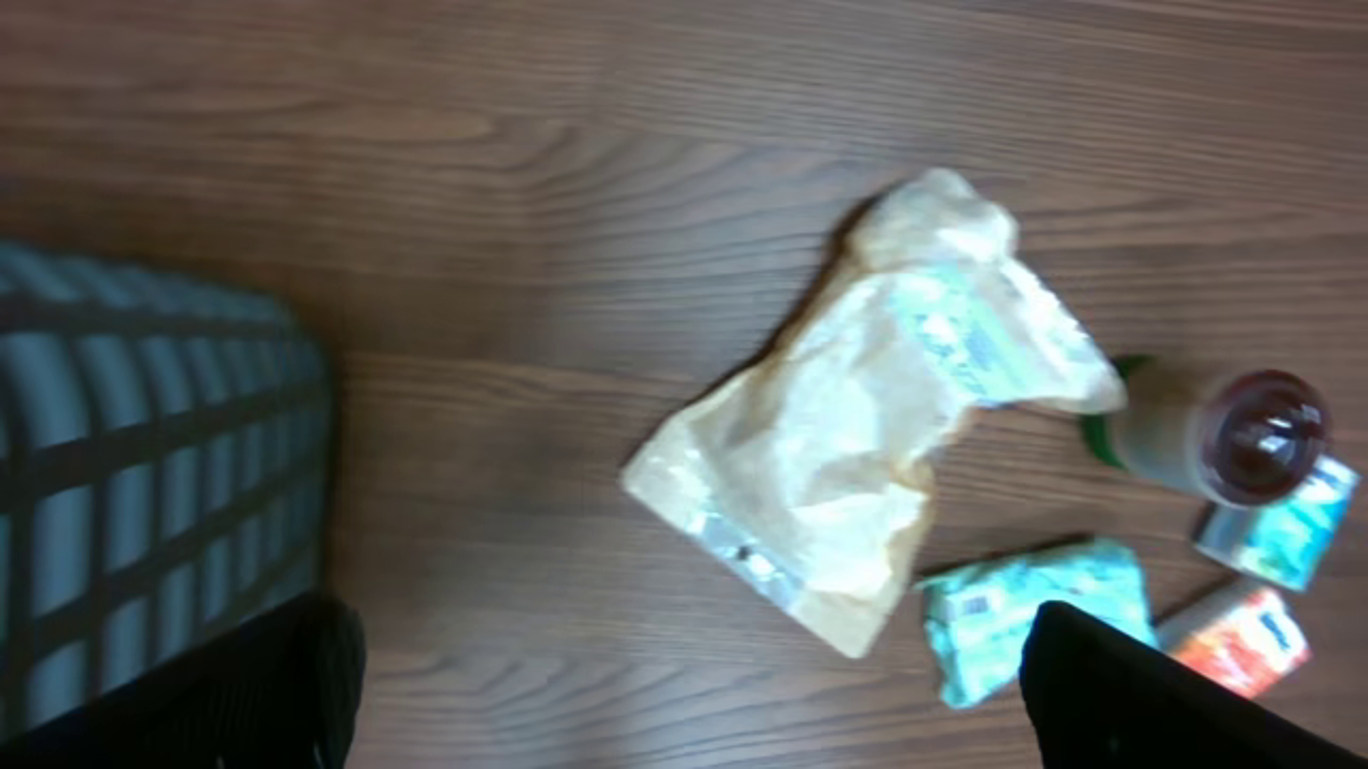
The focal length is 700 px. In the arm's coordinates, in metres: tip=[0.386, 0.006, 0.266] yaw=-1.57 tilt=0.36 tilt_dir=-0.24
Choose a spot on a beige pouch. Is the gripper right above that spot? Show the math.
Beige pouch: pixel (781, 471)
Spot straight below the gripper: (637, 395)
Error right in the image ≈ 0.069 m
Error up in the image ≈ -0.033 m
Image right, in the arm's axes = (cos(yaw), sin(yaw)) = (cos(-1.57), sin(-1.57)) = (0.001, -1.000)
Image up, in the arm's axes = (-sin(yaw), cos(yaw)) = (1.000, 0.001)
Move = error right * image right + error up * image up = 0.069 * (0.001, -1.000) + (-0.033) * (1.000, 0.001) = (-0.033, -0.069) m
Target = tip + move = (0.386, 0.006) + (-0.033, -0.069) = (0.353, -0.063) m
Distance to move = sqrt((-0.033)^2 + (-0.069)^2) = 0.076 m
Lined up (within 0.02 m)? 0.076 >= 0.02, so no
